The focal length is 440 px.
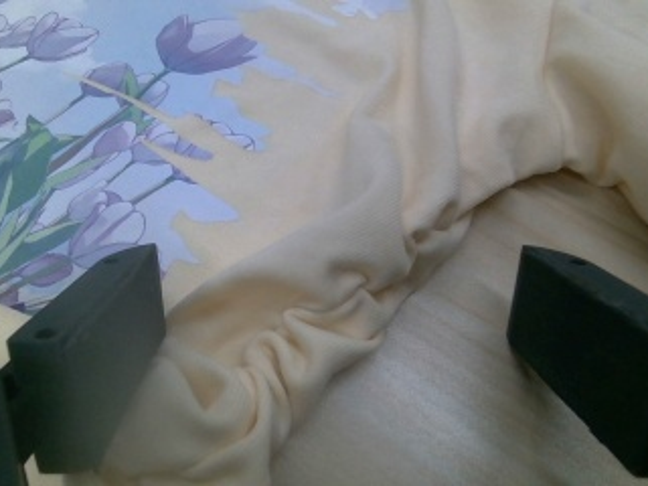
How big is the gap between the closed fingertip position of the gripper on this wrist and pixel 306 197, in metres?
0.022

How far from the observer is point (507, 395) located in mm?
97

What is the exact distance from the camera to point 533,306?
0.283 ft

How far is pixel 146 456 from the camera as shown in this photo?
71 millimetres

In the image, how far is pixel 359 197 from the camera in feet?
0.318

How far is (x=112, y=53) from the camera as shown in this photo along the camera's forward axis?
146 millimetres

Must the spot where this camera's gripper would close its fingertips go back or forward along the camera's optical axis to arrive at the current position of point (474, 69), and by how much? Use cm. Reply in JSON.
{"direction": "forward", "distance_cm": 1.9}

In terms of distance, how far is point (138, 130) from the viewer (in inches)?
5.07

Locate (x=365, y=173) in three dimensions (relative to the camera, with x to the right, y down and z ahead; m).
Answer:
(0.010, -0.017, 0.107)

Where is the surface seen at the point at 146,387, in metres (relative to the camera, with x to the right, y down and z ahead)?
(-0.031, 0.026, 0.076)

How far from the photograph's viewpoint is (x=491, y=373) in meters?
0.100

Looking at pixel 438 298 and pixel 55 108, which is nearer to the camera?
pixel 438 298

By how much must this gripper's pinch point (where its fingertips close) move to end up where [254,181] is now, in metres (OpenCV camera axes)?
(-0.021, -0.026, 0.008)

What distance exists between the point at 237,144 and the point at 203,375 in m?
0.072

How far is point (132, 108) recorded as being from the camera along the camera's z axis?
13.3 cm

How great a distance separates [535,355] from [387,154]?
0.179 feet

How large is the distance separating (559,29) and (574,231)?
0.187 ft

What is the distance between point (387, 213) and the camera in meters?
0.093

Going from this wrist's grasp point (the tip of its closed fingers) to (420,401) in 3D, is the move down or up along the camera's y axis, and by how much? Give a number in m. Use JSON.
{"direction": "down", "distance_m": 0.026}

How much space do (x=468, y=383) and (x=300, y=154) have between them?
73 mm

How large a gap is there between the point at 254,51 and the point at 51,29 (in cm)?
7.7

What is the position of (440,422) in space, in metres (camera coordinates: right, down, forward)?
(0.024, 0.038, 0.094)

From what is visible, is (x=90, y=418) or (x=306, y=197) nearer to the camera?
(x=90, y=418)

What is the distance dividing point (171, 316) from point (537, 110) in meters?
0.103

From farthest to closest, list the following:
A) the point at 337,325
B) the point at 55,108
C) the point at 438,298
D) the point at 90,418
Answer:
the point at 55,108, the point at 438,298, the point at 337,325, the point at 90,418

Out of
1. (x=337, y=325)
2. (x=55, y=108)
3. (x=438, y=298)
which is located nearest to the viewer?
(x=337, y=325)
